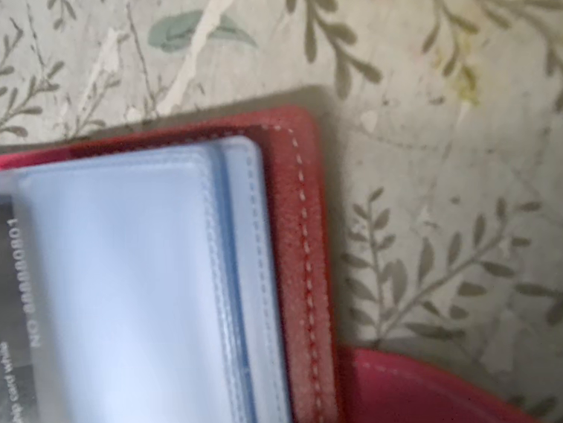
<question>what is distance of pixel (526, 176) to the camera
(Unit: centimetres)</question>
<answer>Approximately 7.8 centimetres</answer>
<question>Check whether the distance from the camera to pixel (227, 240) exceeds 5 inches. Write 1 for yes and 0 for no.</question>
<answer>0</answer>
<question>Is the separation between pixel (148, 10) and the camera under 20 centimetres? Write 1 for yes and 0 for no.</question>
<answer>1</answer>
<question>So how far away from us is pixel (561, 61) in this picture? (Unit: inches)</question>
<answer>Approximately 3.0 inches</answer>
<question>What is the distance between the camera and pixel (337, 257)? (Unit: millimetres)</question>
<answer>Approximately 92 millimetres</answer>
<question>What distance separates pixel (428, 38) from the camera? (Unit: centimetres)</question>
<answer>Approximately 8.3 centimetres</answer>
